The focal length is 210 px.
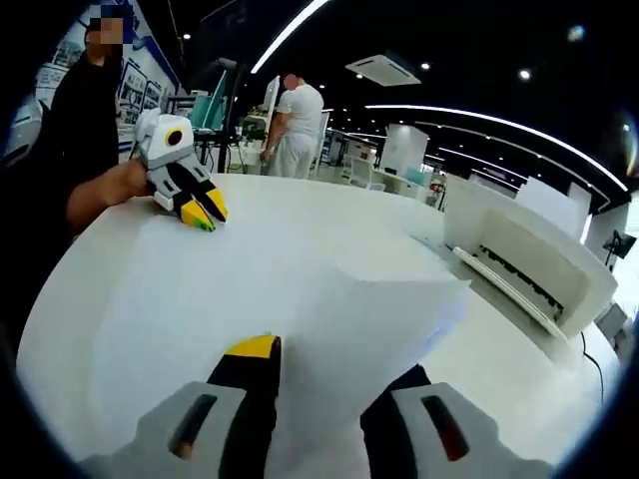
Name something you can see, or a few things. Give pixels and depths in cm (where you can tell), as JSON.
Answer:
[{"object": "white printer", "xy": [529, 259]}, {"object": "white shirt", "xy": [298, 125], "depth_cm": 151.0}]

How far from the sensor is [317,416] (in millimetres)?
79

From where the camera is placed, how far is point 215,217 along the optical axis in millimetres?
263

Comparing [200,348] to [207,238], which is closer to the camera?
[200,348]

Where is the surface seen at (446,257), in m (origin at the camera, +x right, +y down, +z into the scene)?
(0.236, 0.029, 0.335)

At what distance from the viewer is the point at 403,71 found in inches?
84.65

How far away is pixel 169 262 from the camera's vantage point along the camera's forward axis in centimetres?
16.2

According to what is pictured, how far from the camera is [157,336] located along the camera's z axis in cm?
9.4

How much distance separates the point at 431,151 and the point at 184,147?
6.724 m

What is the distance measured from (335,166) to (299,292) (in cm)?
536.4

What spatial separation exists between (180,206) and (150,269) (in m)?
0.103

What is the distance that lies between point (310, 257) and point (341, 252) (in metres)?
0.049

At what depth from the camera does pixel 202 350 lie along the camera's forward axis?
0.329 feet

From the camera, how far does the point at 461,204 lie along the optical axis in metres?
0.324

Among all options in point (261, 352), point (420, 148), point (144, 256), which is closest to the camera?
point (261, 352)

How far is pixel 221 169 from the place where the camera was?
865 millimetres

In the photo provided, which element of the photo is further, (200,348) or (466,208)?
(466,208)

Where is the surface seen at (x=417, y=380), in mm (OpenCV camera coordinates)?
(38, 53, 60)
